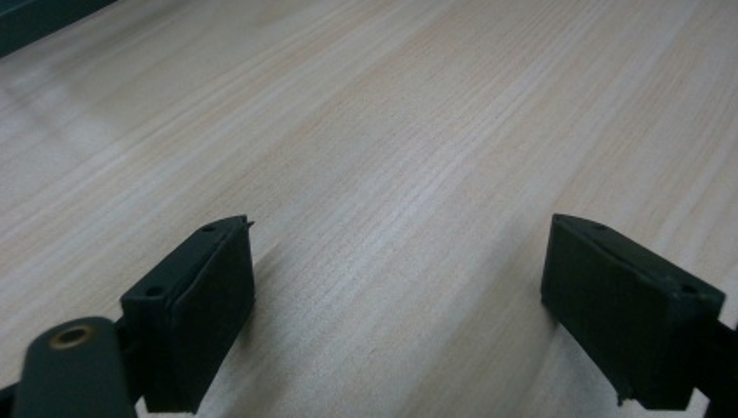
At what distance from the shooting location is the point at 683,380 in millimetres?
62

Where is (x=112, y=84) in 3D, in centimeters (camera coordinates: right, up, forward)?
(-9.6, 4.7, 14.1)

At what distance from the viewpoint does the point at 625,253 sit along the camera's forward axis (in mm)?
69

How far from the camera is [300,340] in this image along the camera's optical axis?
0.096m

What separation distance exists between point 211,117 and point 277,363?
0.088m

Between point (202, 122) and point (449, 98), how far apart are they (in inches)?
3.52

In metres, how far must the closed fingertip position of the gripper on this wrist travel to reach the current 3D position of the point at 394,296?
0.020

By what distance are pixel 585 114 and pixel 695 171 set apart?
39 mm

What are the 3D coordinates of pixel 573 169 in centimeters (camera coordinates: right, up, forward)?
(6.8, 1.3, 12.4)

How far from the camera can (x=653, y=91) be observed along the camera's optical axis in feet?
0.468

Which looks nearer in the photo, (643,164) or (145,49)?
(643,164)

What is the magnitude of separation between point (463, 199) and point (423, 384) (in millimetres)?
55

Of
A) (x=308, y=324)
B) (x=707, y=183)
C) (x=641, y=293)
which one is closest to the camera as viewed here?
(x=641, y=293)

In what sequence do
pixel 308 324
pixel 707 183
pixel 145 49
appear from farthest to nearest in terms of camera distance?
1. pixel 145 49
2. pixel 707 183
3. pixel 308 324

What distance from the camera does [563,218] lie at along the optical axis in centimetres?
8.6

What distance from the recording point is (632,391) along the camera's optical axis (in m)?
0.067

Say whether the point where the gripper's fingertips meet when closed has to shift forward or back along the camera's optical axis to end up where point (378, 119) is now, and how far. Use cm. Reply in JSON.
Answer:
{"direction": "forward", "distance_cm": 2.1}

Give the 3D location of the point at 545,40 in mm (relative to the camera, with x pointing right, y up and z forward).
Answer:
(75, 70, 157)

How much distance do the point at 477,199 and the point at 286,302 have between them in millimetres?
65

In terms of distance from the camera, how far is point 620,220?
11.5 centimetres

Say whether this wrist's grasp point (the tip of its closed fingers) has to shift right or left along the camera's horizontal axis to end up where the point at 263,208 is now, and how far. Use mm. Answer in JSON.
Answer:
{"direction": "left", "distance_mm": 42}

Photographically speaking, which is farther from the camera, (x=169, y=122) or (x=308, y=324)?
(x=169, y=122)

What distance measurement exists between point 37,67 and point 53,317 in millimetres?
106

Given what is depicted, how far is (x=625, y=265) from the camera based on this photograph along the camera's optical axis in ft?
0.218

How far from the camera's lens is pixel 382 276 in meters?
0.105

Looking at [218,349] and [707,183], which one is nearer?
[218,349]

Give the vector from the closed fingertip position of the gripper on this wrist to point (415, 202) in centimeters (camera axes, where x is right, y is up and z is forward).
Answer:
(0.4, 0.8, 0.4)
